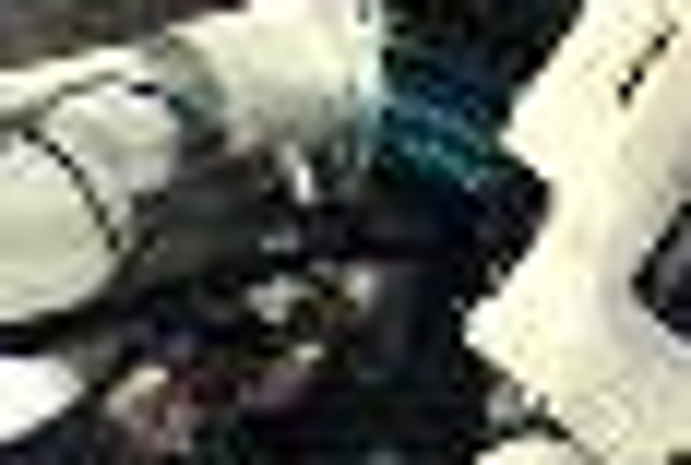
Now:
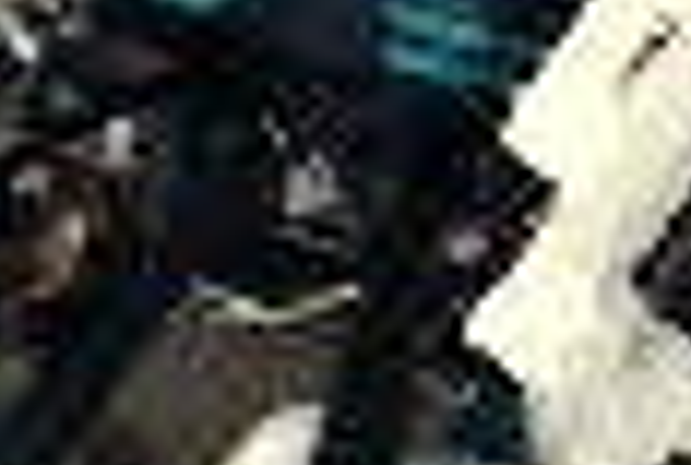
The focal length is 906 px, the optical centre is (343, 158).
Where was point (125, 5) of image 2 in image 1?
[397, 171]
